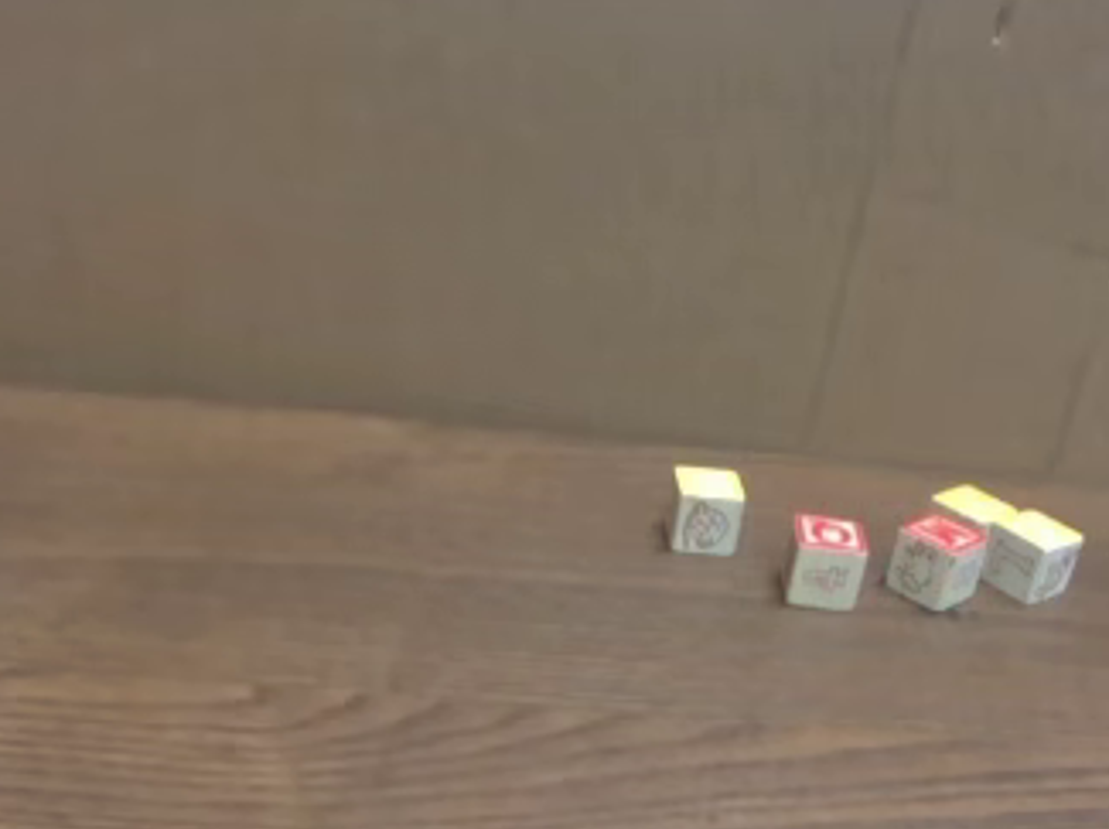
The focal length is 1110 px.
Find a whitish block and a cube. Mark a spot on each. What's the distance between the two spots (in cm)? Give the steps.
Whitish block: at (711, 489), depth ≈ 50.7 cm
Cube: at (824, 574), depth ≈ 48.1 cm
Gap in the image plane ≈ 6.0 cm
Depth gap = 50.7 − 48.1 = 2.6 cm
Total distance = √(gap in the image plane² + depth gap²) = √(6.0² + 2.6²) = 6.5 cm
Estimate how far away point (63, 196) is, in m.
0.558
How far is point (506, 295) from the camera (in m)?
0.584
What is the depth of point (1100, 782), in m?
0.401
